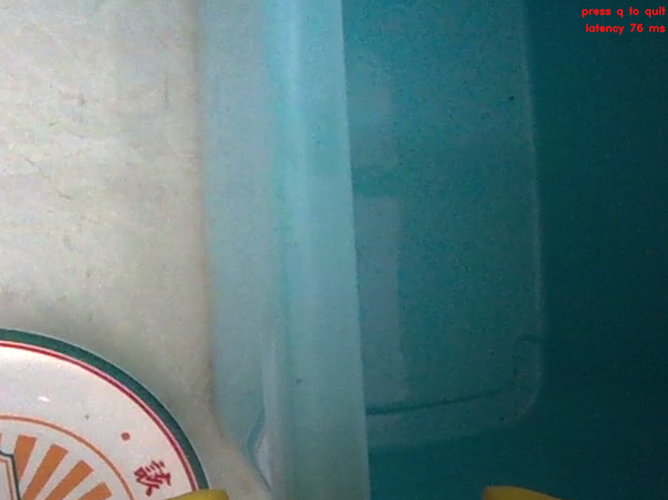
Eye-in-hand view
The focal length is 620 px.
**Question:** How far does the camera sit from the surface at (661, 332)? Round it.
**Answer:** About 26 cm

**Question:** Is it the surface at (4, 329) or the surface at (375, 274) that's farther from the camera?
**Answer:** The surface at (375, 274)

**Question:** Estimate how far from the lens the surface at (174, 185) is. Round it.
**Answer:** About 27 cm

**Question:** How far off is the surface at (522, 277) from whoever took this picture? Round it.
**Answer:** About 33 cm

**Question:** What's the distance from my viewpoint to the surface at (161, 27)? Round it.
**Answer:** About 28 cm

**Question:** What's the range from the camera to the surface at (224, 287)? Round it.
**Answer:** About 26 cm

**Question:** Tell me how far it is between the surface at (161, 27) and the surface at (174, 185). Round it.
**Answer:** About 7 cm

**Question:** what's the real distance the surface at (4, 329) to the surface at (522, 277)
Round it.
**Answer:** About 24 cm

